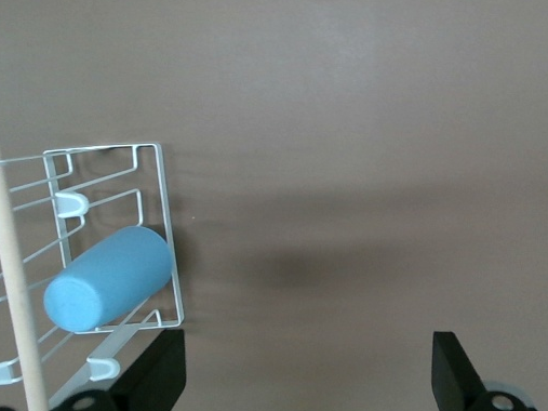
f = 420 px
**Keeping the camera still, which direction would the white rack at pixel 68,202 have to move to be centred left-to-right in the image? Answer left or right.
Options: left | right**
right

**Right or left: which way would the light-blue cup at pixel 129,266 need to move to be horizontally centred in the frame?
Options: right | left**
right

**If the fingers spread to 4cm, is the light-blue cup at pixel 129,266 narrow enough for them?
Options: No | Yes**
No

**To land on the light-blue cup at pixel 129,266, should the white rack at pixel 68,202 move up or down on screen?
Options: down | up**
down

